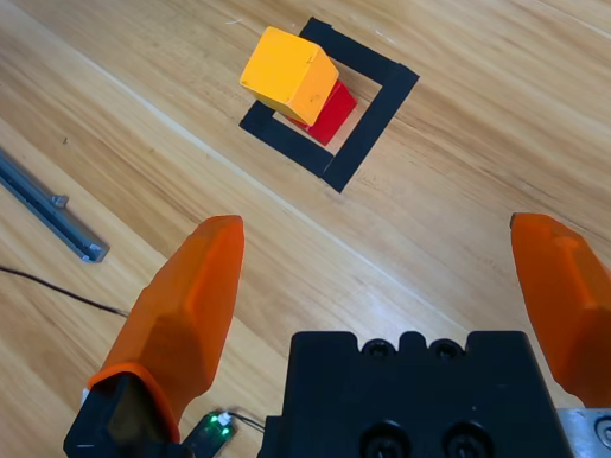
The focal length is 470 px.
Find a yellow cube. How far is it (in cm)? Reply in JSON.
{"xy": [290, 72], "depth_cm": 27.2}
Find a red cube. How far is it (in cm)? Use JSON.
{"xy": [339, 105], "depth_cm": 32.2}
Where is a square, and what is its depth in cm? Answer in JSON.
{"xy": [398, 81], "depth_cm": 33.9}
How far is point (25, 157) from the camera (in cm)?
41.3
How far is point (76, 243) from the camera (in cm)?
37.0
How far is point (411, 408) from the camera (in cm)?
7.0
